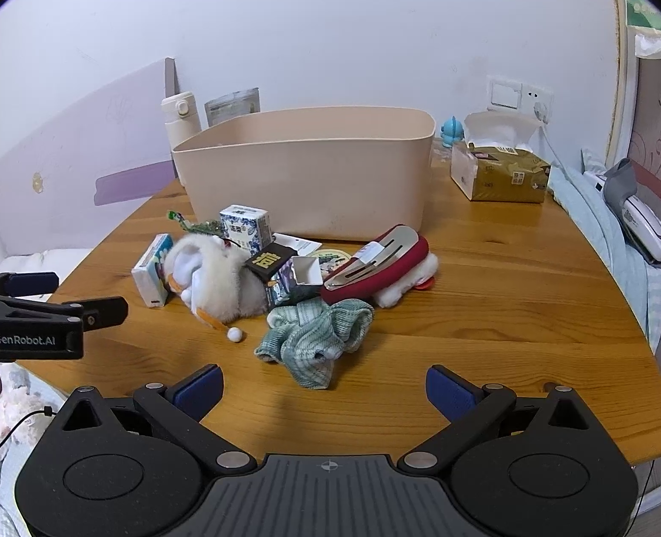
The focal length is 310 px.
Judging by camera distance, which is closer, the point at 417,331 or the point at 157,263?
the point at 417,331

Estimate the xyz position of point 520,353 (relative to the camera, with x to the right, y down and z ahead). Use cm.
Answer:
(15.1, 6.5, 21.3)

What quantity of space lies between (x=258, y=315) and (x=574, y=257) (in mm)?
369

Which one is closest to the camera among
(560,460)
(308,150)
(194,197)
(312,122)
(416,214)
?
(560,460)

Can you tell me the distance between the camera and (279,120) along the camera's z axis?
460 mm

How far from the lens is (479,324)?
242 millimetres

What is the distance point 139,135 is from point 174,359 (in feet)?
2.55

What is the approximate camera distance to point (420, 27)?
55.2 centimetres

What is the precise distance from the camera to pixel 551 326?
0.755 feet

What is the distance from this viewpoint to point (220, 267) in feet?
0.82

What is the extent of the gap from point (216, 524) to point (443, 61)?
817 mm

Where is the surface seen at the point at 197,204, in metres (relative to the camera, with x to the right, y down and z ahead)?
(-0.160, -0.079, 0.357)

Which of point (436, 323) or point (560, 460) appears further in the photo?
point (436, 323)

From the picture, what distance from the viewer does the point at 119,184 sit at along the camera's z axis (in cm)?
79.7

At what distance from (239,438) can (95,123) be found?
3.404 ft

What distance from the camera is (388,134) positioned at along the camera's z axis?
433 millimetres

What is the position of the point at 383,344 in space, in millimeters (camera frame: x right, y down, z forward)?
(41, 57, 236)

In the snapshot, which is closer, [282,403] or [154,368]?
[282,403]

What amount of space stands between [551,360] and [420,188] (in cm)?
19.8

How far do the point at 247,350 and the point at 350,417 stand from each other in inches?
3.86

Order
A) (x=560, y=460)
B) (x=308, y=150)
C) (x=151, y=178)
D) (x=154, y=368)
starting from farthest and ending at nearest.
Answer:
(x=151, y=178) > (x=308, y=150) > (x=154, y=368) > (x=560, y=460)

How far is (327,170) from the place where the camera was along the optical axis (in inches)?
11.27

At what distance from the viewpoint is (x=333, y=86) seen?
0.68m
